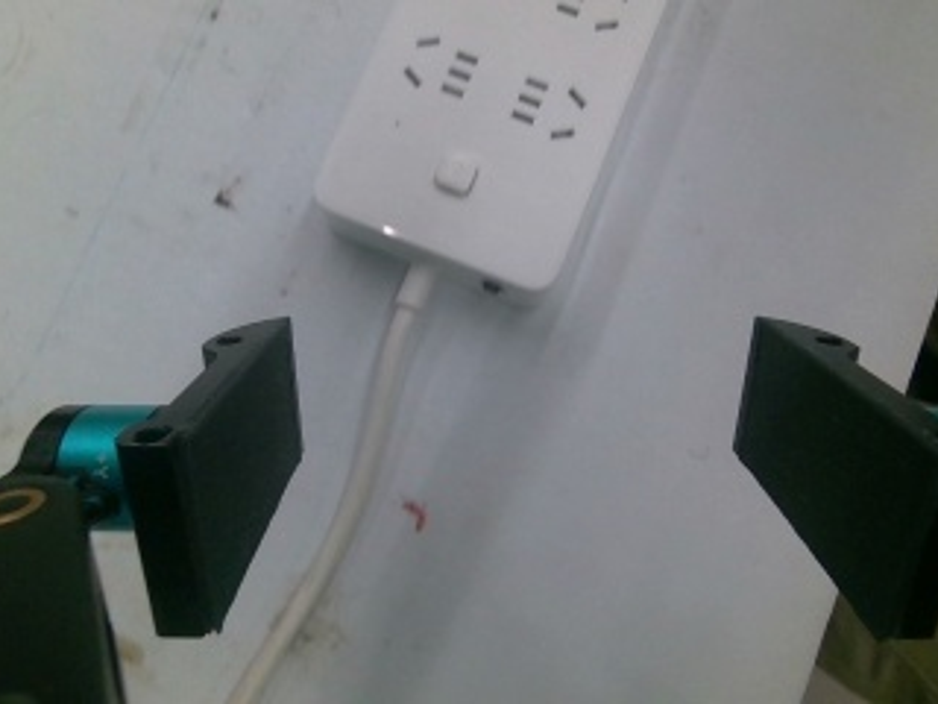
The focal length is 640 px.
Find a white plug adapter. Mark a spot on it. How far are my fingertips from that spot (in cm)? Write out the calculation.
Where the fingertips would meet: at (517, 394), depth: about 11.4 cm
White plug adapter: at (464, 168), depth: about 20.7 cm
Ahead = object depth - fingertip depth = 20.7 - 11.4 = 9.3 cm
Right of the fingertips: about -0.9 cm
Down from the fingertips: about -6.7 cm
Distance = sqrt(ahead^2 + right^2 + down^2) = sqrt(9.3^2 + (-0.9)^2 + (-6.7)^2) = 11.5 cm
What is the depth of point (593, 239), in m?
0.235
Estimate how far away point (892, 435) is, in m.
0.076
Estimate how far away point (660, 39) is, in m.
0.244
